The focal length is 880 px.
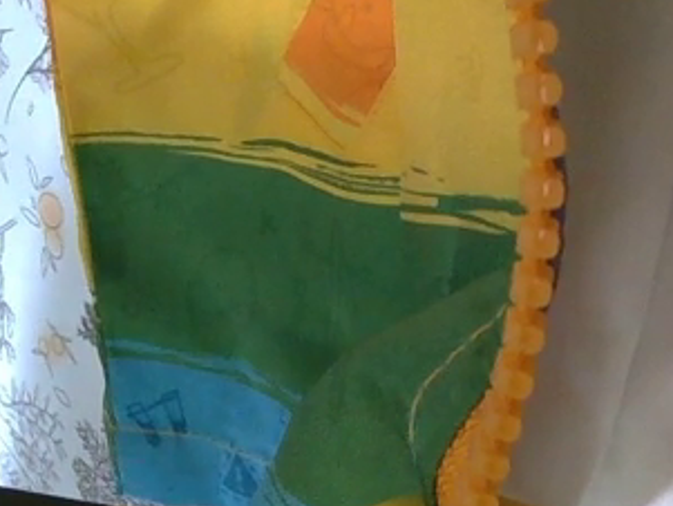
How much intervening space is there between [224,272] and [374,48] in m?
0.07

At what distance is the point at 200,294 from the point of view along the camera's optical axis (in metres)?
0.21

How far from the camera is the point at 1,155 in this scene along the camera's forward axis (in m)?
0.28

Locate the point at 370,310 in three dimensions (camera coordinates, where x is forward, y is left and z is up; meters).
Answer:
(0.176, -0.007, -0.011)

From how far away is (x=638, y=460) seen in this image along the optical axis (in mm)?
141

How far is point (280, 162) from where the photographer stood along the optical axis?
186mm

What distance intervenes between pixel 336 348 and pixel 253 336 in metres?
0.03

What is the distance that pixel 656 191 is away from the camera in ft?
0.41

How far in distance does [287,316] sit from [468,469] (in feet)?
0.39

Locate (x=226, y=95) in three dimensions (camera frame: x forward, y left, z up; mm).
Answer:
(191, 23, 34)

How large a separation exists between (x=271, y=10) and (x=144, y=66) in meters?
0.04

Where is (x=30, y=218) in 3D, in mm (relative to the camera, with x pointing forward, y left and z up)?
(277, 92, 11)

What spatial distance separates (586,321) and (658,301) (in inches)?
0.46

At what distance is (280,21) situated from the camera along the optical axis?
0.18 m

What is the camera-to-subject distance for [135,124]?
8.22 inches

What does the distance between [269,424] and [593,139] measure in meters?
0.11

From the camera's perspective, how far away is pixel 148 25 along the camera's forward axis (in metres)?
0.20

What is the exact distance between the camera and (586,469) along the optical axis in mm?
144
